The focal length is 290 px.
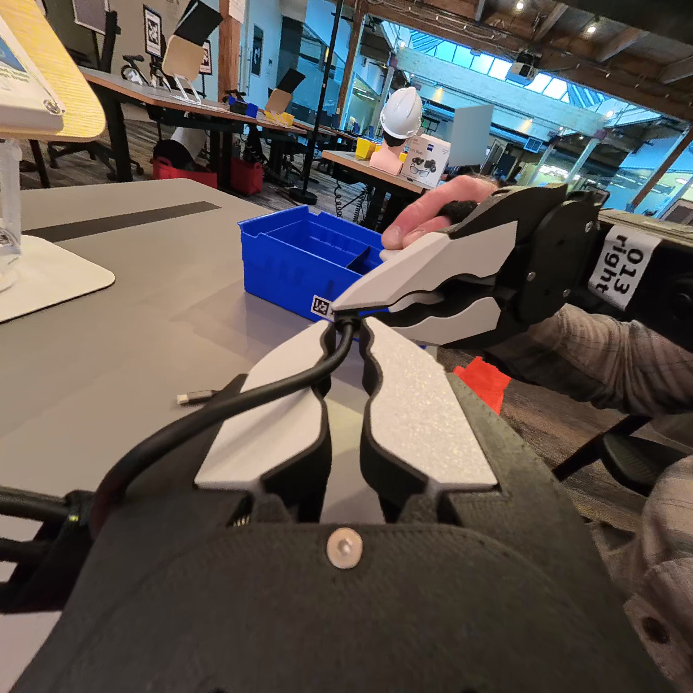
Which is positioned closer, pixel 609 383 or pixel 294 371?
pixel 294 371

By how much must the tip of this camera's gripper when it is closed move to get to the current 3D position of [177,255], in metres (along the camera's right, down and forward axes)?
(-0.278, -0.139, 0.335)

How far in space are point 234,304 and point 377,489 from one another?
39.6cm

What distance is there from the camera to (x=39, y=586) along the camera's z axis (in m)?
0.070

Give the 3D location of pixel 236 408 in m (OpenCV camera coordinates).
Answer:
(-0.028, 0.016, 0.075)

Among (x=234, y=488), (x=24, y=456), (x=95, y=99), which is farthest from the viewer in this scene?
(x=95, y=99)

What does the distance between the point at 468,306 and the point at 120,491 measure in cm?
16.2

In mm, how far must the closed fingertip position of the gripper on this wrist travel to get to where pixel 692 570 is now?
256

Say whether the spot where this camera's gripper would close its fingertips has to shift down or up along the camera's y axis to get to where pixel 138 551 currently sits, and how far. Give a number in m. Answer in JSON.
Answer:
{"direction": "down", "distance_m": 0.047}

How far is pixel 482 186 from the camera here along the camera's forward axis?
6.89 inches

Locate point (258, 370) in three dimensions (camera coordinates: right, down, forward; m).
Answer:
(-0.029, 0.008, 0.095)

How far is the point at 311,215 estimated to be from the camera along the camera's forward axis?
0.553 m

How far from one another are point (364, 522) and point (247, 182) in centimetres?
366.4

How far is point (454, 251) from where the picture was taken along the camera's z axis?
0.140 m

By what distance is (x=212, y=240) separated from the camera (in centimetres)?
55.5

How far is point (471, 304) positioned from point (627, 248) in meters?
0.083

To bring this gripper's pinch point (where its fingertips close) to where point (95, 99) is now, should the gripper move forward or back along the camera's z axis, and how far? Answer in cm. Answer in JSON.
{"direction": "forward", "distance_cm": 19.3}

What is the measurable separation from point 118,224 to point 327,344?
0.586 m

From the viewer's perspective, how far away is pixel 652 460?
0.308 meters

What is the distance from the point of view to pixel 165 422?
0.255 meters

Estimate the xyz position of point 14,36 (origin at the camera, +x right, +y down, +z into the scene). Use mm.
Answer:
(-321, -300, 281)

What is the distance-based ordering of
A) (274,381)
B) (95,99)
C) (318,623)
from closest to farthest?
1. (318,623)
2. (274,381)
3. (95,99)

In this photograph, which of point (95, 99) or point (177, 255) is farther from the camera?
point (177, 255)

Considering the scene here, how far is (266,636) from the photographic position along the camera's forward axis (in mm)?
40

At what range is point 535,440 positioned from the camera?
145.1 cm

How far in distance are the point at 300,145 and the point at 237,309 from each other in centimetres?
456.3

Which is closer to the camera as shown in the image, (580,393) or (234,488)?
(234,488)
